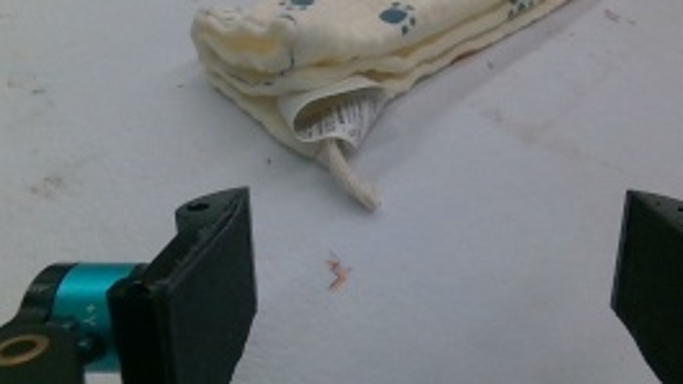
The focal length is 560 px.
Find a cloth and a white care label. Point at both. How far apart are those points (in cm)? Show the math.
Cloth: pixel (310, 57), depth ≈ 18.7 cm
White care label: pixel (333, 112), depth ≈ 19.9 cm
Gap in the image plane ≈ 1.8 cm
Depth gap = 19.9 - 18.7 = 1.2 cm
Straight-line distance = √(gap in the image plane² + depth gap²) = √(1.8² + 1.2²) = 2.2 cm
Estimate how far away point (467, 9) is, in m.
0.229
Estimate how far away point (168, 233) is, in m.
0.183
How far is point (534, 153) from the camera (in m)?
0.209
